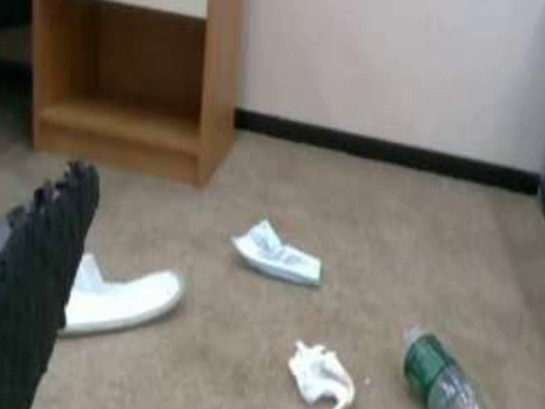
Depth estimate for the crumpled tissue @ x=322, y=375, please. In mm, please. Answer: It's about 737 millimeters away.
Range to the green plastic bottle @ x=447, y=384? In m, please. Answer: I'd say 0.70 meters.
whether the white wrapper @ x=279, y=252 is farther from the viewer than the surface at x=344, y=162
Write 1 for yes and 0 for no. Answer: 0
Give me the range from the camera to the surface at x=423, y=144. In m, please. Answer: 1.49 meters from the camera.
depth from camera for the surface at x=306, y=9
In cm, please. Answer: It's about 146 centimeters away.
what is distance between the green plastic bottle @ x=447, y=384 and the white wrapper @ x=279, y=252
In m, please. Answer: Around 0.35 meters.
